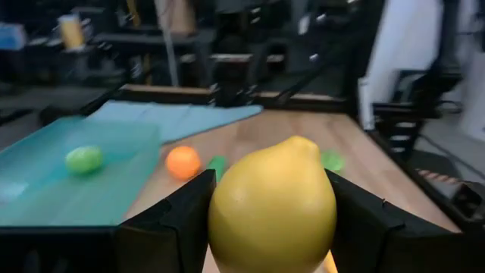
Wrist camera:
How far does the camera sit from the yellow toy lemon seen at x=273, y=205?
Answer: About 7.2 centimeters
